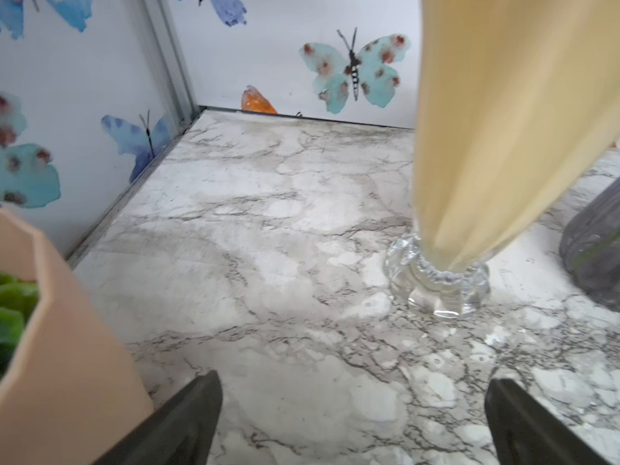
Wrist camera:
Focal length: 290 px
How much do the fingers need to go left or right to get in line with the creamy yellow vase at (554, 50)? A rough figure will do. 62mm right
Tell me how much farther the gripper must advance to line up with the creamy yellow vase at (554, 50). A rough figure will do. approximately 40mm
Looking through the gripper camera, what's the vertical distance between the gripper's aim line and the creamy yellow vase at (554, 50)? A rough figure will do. 94mm up
